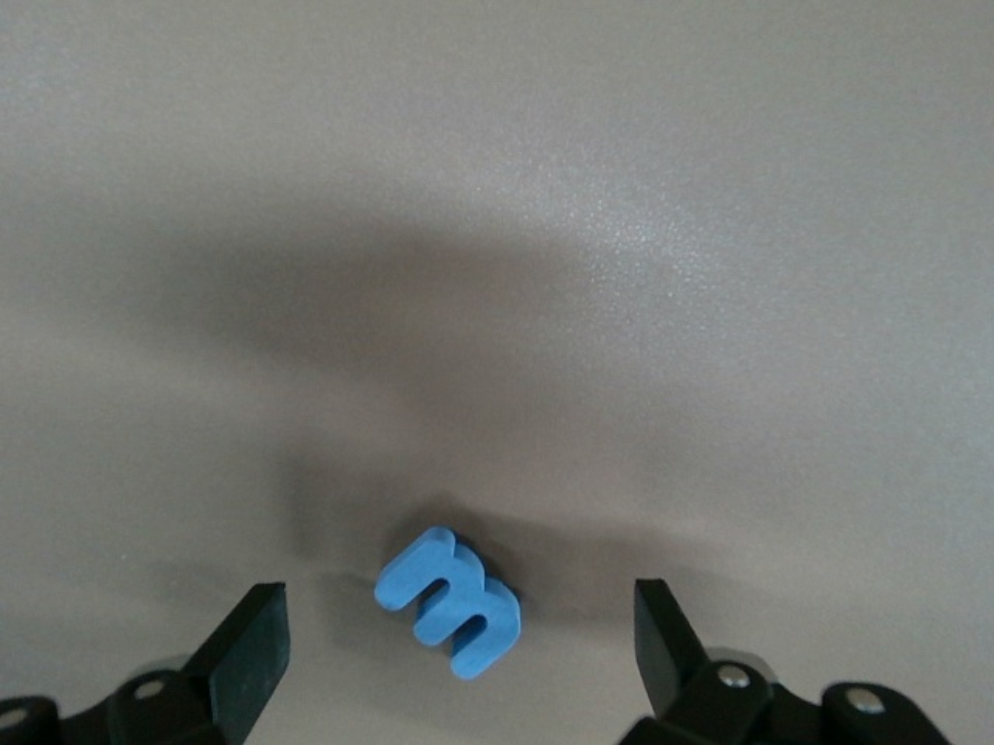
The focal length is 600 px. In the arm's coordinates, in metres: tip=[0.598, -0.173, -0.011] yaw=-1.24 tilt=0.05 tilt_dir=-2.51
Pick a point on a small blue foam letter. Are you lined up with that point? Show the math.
Small blue foam letter: at (471, 596)
Where the gripper would land: (460, 593)
Error right in the image ≈ 0.003 m
Error up in the image ≈ 0.006 m
Image right, in the arm's axes = (cos(yaw), sin(yaw)) = (cos(-1.24), sin(-1.24)) = (0.325, -0.946)
Image up, in the arm's axes = (-sin(yaw), cos(yaw)) = (0.946, 0.325)
Move = error right · image right + error up · image up = 0.003 · (0.325, -0.946) + 0.006 · (0.946, 0.325) = (0.007, -0.001) m
Goal = tip + move = (0.598, -0.173) + (0.007, -0.001) = (0.605, -0.174) m
Distance to move = √(0.007² + (-0.001)²) = 0.007 m
Lined up (within 0.02 m)? 0.007 < 0.02, so yes
